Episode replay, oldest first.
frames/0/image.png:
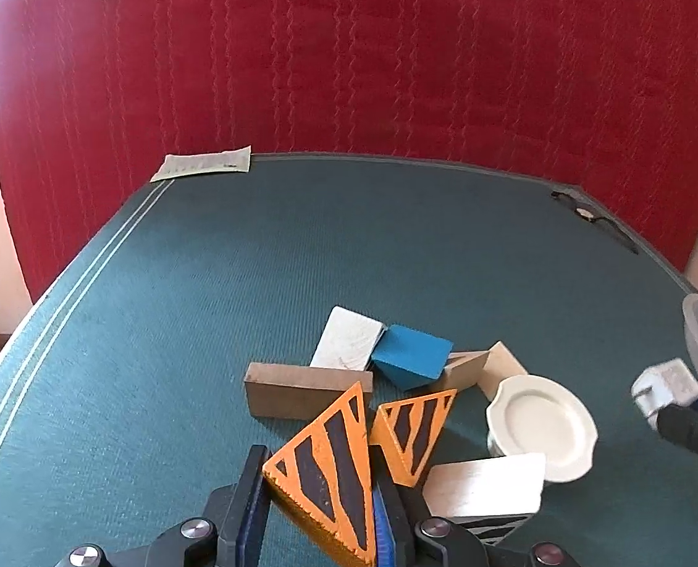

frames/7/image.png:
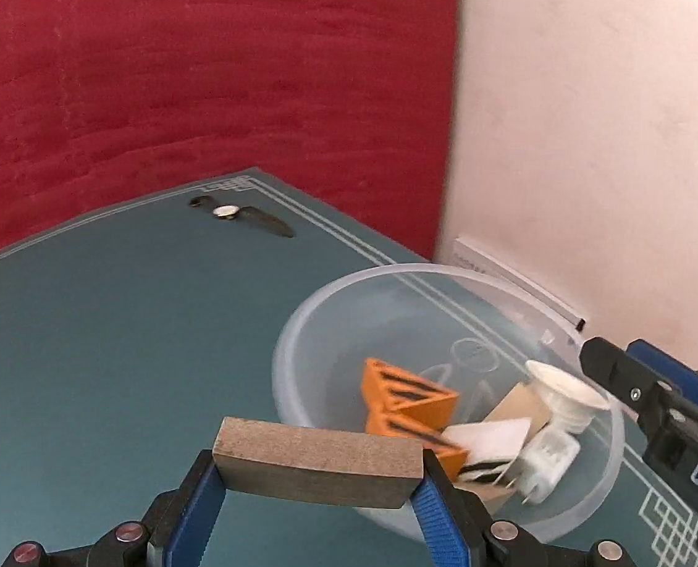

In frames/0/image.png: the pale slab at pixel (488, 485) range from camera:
130 mm.
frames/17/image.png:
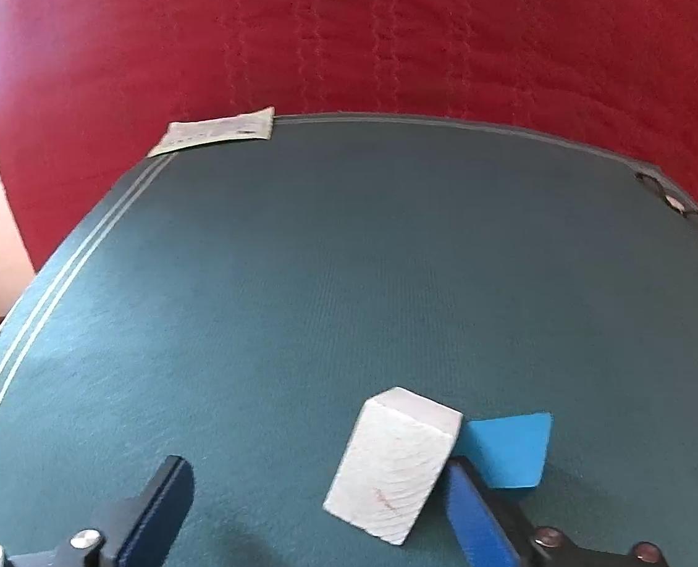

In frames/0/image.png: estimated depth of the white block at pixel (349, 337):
203 mm.
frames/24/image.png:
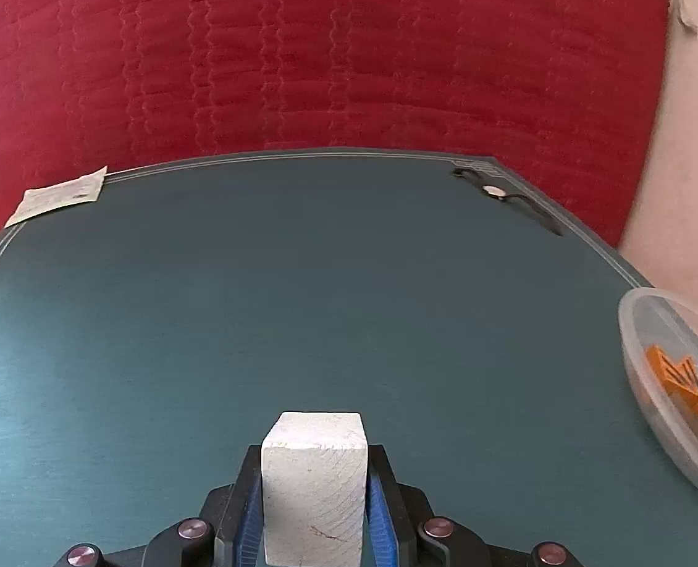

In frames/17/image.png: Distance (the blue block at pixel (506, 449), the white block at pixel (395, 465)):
37 mm.
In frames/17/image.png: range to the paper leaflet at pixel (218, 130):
424 mm.
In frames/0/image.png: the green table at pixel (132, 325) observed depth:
231 mm.
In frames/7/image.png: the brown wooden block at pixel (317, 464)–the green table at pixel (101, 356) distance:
238 mm.
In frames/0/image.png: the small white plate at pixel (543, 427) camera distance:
162 mm.
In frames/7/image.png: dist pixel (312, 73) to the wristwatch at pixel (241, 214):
346 mm.
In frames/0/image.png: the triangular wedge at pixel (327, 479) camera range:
89 mm.
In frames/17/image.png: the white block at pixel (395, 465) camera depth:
104 mm.
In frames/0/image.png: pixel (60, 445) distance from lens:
145 mm.
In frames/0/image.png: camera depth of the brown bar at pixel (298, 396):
166 mm.
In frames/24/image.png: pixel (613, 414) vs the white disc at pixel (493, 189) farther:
The white disc at pixel (493, 189).
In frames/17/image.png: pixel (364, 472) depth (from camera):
107 mm.
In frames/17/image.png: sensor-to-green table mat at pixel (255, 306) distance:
188 mm.
